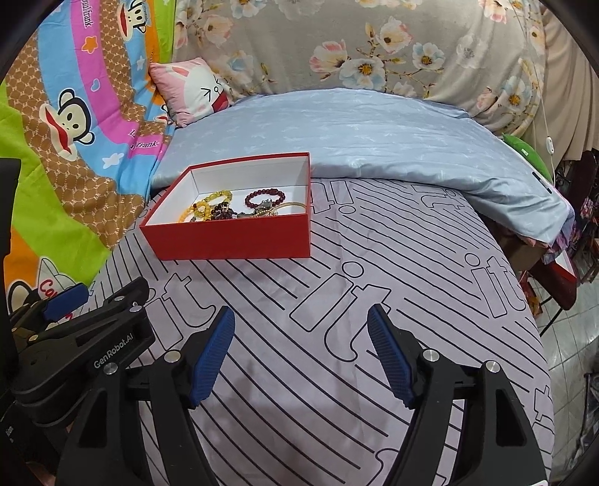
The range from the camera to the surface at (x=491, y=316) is 19.6 cm.
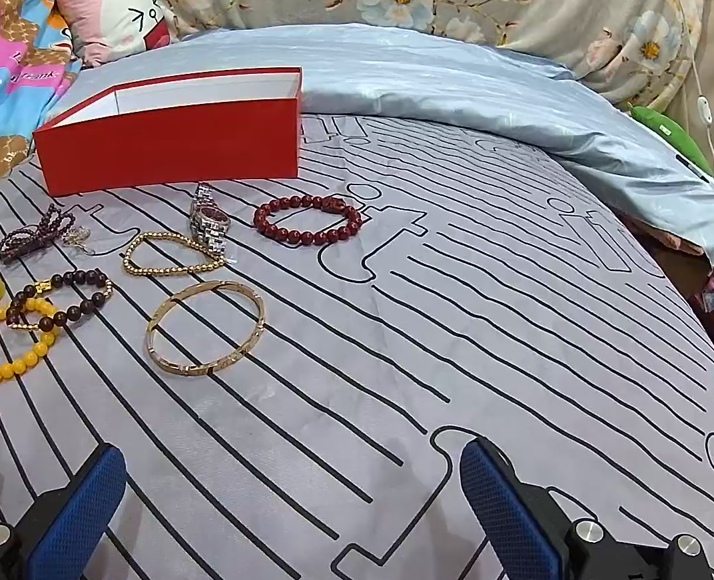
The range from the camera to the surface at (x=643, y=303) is 23.4 cm.
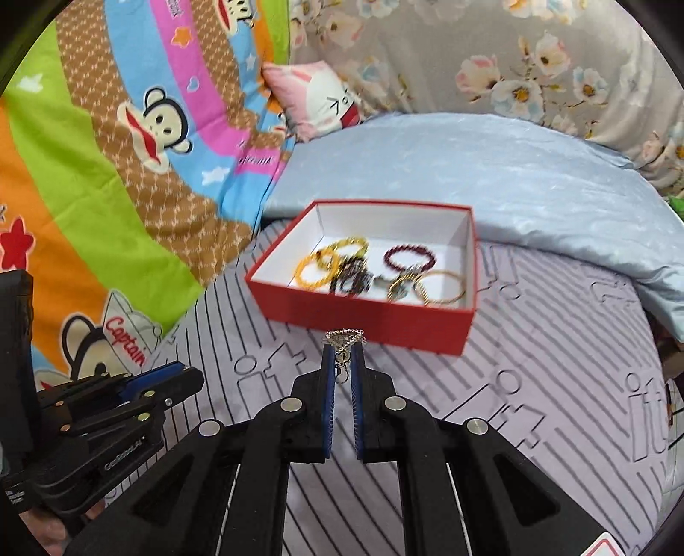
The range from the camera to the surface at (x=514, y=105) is 68.4 cm.
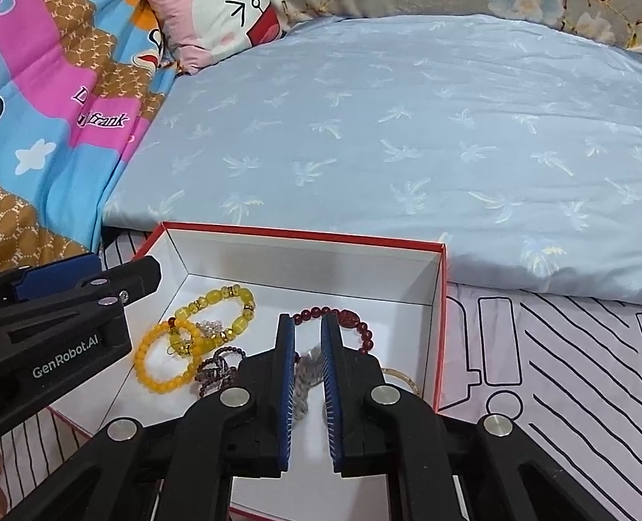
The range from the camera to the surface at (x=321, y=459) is 20.5 cm.
